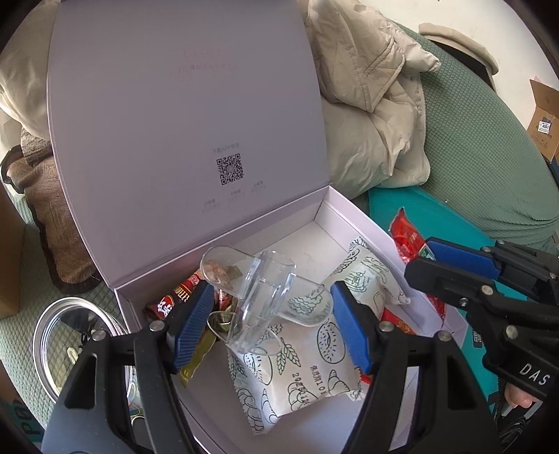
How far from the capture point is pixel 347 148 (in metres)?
0.250

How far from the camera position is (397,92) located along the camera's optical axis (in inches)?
10.61

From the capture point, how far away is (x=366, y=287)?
153mm

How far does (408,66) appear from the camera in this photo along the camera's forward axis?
257 millimetres

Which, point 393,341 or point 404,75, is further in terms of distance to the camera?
point 404,75

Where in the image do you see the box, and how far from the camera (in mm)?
[325, 224], 238 mm

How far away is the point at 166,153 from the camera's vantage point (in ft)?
0.420

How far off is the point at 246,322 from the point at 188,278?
0.061m

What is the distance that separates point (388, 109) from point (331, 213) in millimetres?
205

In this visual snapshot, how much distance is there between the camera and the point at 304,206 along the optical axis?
214 mm

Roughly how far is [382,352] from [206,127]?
6.53 inches

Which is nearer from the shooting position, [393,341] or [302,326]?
[393,341]

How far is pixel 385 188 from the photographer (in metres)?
0.382

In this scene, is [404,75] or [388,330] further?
[404,75]

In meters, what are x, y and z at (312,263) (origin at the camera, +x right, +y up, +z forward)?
(0.037, -0.036, 0.213)

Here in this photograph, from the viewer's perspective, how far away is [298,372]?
10.9cm

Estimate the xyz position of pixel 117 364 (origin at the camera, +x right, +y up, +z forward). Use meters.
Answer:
(-0.064, -0.056, 0.056)

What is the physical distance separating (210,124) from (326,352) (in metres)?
0.174
